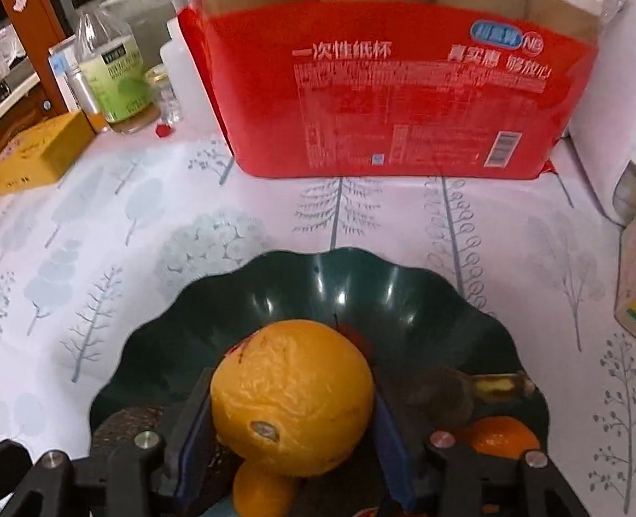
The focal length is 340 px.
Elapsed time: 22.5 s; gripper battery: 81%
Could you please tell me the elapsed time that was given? 22.5 s
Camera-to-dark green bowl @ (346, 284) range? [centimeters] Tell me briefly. Depth: 18.2 cm.
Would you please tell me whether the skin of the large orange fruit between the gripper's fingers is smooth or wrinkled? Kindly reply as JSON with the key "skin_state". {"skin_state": "wrinkled"}
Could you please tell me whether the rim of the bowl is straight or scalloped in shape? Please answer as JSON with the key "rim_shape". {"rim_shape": "scalloped"}
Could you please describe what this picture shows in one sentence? A black gripper is reaching over a dark green bowl of fruit, with a wrinkled orange fruit between its fingers, on a table with a tree-patterned cloth, a red package and some bottles and boxes behind.
